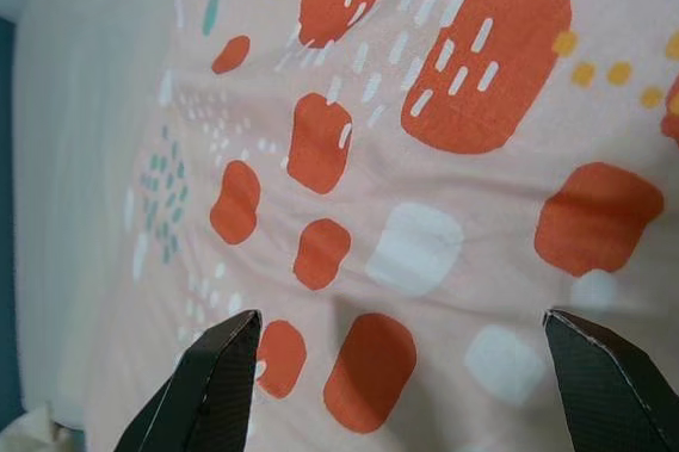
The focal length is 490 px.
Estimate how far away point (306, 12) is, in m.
0.159
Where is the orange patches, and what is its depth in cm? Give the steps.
Location: (375, 365)
Opposite edges: (343, 425), (395, 321)
Size in pixels = sqrt((395 - 343)^2 + (425 - 321)^2) = 116 px
Real size: about 3.6 cm
Distance = focal length * real size / size in pixels = 490 * 3.6 / 116 = 15.2 cm
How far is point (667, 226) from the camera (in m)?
0.104
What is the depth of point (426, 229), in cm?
13.3
